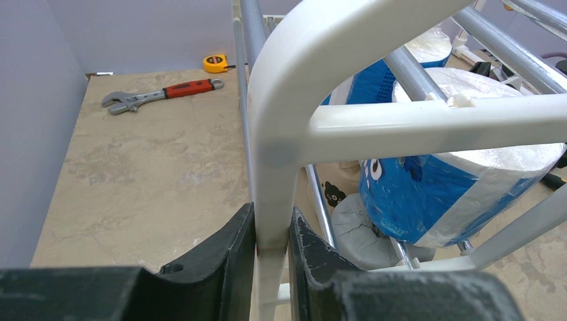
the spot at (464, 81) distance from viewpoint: 212 mm
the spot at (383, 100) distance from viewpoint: 266 mm
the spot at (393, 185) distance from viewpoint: 211 mm
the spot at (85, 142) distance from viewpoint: 535 mm
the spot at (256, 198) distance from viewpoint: 98 mm
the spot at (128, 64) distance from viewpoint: 690 mm
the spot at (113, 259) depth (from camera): 400 mm
